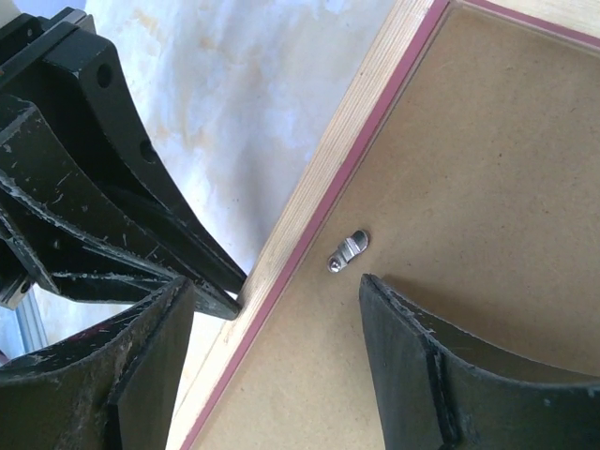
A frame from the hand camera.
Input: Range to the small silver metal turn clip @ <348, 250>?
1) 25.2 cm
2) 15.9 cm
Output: 2) 15.9 cm
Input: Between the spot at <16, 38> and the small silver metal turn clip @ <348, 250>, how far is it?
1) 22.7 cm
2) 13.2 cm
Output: 2) 13.2 cm
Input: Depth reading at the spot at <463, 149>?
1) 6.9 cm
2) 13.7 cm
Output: 2) 13.7 cm
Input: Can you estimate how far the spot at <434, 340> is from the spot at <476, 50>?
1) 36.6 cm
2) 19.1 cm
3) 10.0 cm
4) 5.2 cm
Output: 3) 10.0 cm
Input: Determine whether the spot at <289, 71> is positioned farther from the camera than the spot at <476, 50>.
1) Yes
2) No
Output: 1) Yes
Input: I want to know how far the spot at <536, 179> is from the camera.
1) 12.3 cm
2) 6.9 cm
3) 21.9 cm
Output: 1) 12.3 cm
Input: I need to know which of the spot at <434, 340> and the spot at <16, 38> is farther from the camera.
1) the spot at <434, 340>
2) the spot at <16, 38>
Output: 2) the spot at <16, 38>
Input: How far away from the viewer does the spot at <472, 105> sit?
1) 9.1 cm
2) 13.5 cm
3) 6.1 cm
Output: 2) 13.5 cm
